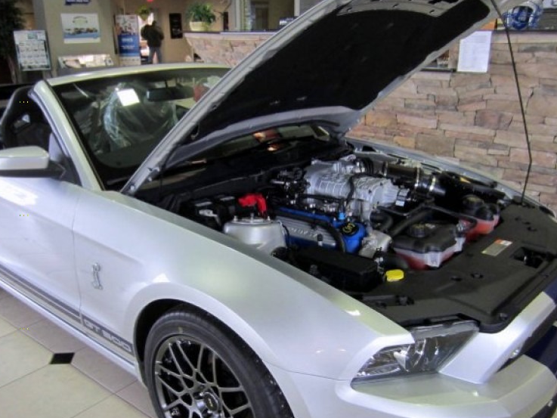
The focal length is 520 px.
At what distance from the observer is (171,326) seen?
1.60 meters

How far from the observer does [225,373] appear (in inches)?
61.8

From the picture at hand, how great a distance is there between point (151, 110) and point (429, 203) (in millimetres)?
1268

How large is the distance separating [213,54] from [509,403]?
5443 mm

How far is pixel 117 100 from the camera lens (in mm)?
2232

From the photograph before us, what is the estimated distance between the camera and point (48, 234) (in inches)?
77.4

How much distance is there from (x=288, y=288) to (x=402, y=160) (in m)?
1.45

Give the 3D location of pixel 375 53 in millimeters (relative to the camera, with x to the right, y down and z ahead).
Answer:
(395, -632, 2165)

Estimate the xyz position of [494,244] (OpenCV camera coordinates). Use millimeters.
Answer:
(771, 129, 1873)

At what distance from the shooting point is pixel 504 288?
1.55 metres

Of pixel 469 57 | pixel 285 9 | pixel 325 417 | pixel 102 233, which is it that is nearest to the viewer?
pixel 325 417

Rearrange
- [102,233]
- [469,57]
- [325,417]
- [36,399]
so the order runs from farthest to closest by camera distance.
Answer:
[469,57] > [36,399] > [102,233] > [325,417]

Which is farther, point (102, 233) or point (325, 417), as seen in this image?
point (102, 233)

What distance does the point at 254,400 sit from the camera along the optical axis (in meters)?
1.41

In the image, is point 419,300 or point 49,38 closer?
point 419,300

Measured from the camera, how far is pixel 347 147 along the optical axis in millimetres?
2658

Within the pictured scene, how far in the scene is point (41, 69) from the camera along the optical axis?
9091 mm

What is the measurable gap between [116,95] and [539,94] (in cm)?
327

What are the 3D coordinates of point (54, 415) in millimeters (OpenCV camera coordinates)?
(-920, 848, 2031)

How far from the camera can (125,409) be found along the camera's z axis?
2.07m

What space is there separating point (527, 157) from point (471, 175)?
6.37ft

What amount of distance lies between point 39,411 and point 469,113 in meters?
3.82

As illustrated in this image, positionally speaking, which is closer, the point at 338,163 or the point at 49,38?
the point at 338,163
